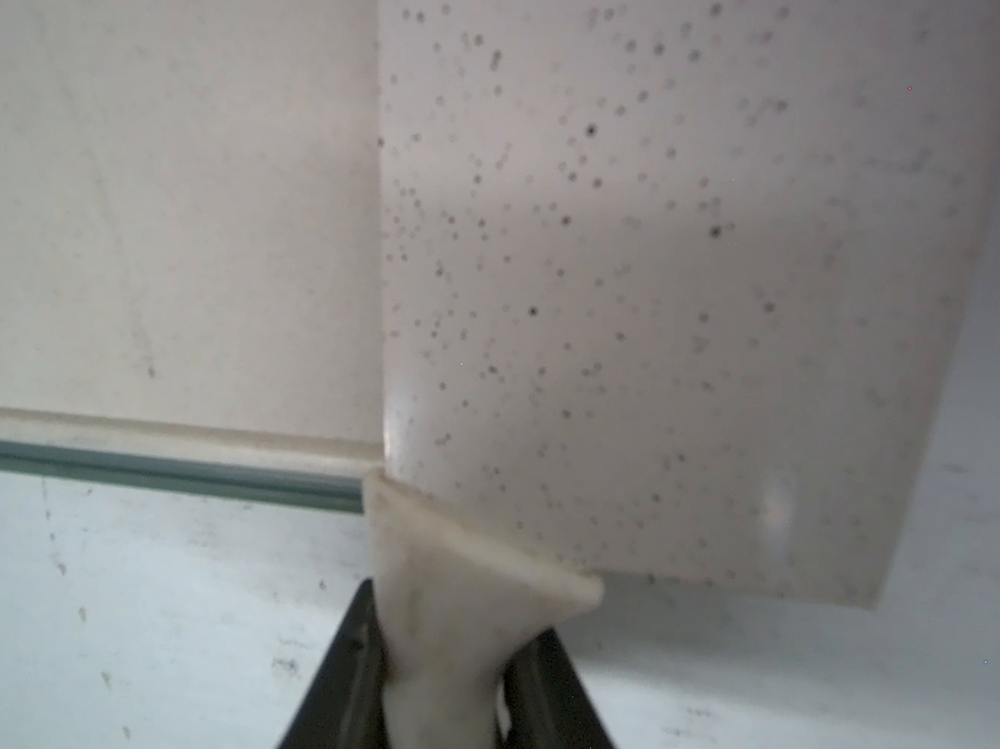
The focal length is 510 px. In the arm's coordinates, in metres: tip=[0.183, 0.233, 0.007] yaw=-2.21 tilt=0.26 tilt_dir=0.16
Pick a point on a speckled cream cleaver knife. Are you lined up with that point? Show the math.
Speckled cream cleaver knife: at (701, 66)
Spot straight below the gripper: (433, 610)
Offset right in the image: about 0.033 m
Offset up in the image: about 0.086 m
Image right, in the arm's axes = (cos(yaw), sin(yaw)) = (cos(-2.21), sin(-2.21)) = (-0.597, -0.803)
Image up, in the arm's axes = (-sin(yaw), cos(yaw)) = (0.803, -0.597)
Move = offset right * image right + offset up * image up = 0.033 * (-0.597, -0.803) + 0.086 * (0.803, -0.597) = (0.049, -0.078) m
Goal = tip + move = (0.183, 0.233) + (0.049, -0.078) = (0.232, 0.155) m
Distance to move = sqrt(0.049^2 + (-0.078)^2) = 0.092 m
Lined up (within 0.02 m)? 0.092 >= 0.02, so no
